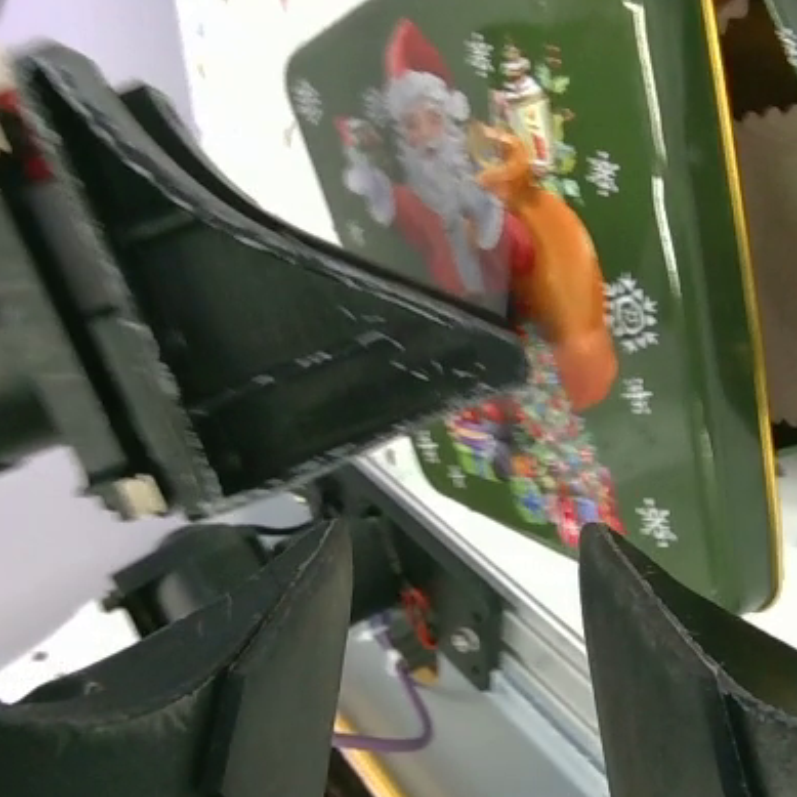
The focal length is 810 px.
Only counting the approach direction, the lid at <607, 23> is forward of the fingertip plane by 8 centimetres.
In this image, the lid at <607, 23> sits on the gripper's right.
